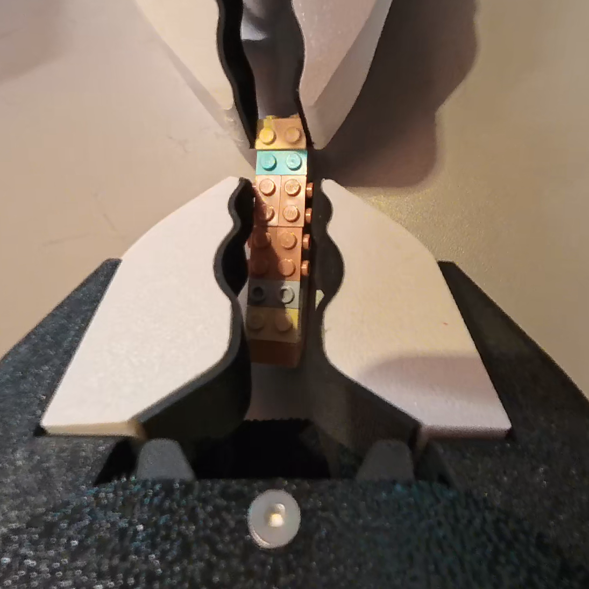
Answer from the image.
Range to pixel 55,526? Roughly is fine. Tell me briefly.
Somewhere near 5 cm.
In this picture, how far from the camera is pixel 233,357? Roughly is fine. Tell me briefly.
It's 7 cm away.
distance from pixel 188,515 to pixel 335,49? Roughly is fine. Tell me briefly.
The distance is about 10 cm.
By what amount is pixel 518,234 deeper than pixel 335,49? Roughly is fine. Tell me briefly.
The gap is 4 cm.
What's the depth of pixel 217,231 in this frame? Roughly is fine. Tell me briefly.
10 cm.
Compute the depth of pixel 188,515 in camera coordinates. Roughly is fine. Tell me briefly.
I'd say 5 cm.
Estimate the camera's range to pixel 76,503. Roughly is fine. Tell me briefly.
It's roughly 5 cm from the lens.
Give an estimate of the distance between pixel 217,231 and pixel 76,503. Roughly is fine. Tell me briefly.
Straight line: 6 cm.
